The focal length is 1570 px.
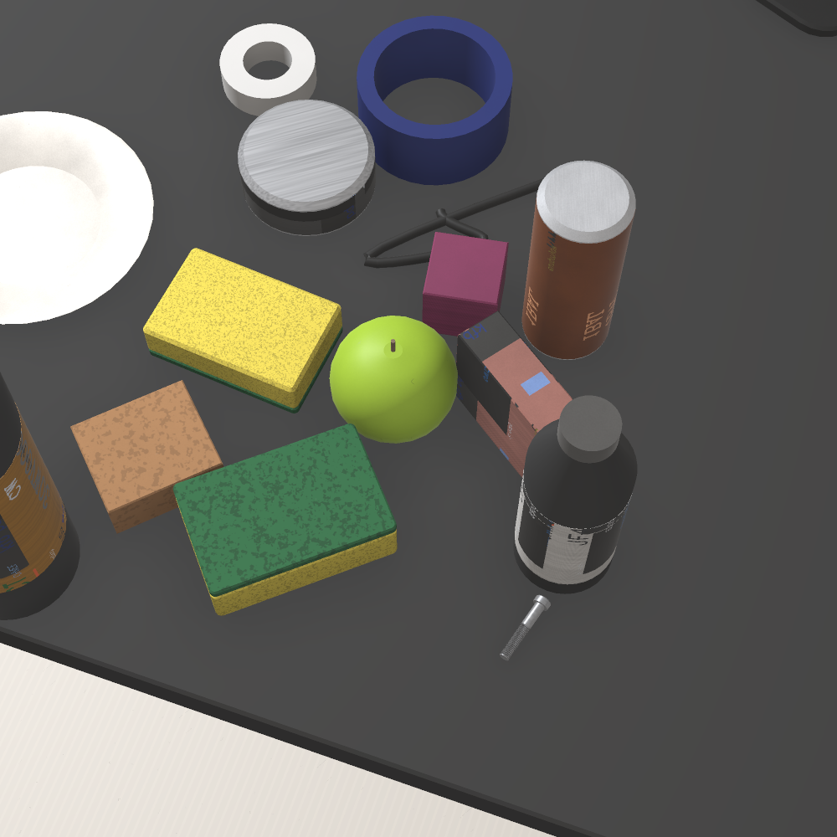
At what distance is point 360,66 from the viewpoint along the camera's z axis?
0.98 meters

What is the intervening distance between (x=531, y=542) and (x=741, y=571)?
5.15 inches

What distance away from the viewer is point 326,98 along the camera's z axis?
1032mm

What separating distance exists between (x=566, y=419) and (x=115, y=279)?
33.3 cm

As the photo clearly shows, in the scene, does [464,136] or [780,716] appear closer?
[780,716]

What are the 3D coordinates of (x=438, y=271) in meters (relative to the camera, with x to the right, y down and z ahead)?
(0.012, -0.086, 0.919)

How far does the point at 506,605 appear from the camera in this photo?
0.87 meters

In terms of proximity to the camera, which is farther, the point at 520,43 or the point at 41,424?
the point at 520,43

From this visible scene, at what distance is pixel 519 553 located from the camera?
34.16 inches

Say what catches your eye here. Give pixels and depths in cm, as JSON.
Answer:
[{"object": "bottle", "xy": [574, 497], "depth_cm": 77.3}]

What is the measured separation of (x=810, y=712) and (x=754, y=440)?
0.537ft

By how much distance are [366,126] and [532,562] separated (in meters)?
0.31

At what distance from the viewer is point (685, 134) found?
1.02m

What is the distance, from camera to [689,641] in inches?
33.94

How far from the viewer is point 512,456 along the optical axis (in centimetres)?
90.0

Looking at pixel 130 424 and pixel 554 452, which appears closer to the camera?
pixel 554 452

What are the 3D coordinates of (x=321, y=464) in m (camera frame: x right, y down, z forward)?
(-0.054, 0.026, 0.870)

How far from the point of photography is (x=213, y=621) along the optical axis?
0.87 m
